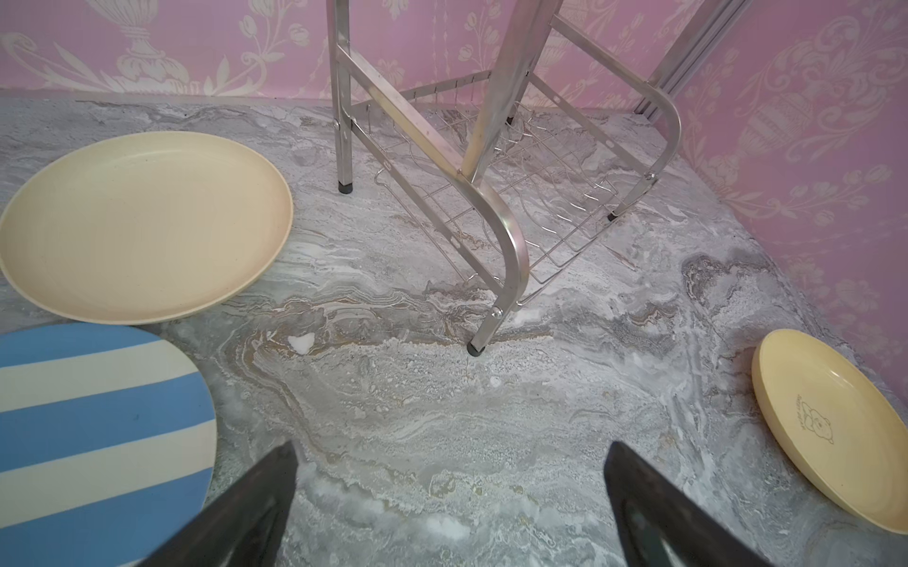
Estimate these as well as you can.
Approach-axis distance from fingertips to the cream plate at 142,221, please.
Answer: Approximately 222 mm.
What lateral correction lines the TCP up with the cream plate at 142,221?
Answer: 277 mm left.
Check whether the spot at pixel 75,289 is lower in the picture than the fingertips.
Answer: No.
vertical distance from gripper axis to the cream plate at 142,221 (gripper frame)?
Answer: 1 mm up.
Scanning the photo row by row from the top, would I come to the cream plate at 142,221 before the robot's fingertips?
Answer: Yes.
